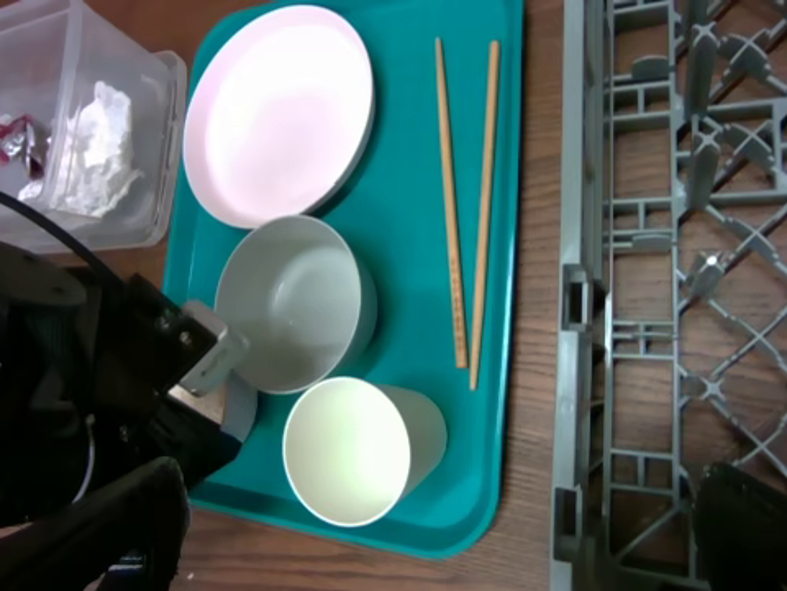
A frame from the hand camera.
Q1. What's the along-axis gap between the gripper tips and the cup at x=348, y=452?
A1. approx. 15.6 centimeters

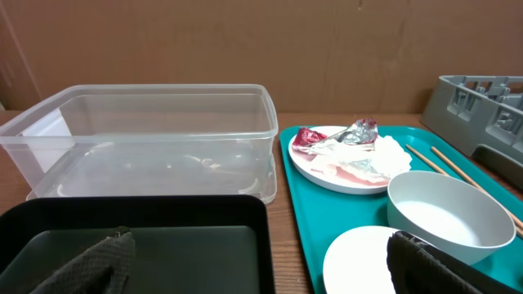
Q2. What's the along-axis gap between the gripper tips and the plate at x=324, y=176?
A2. approx. 24.4 centimeters

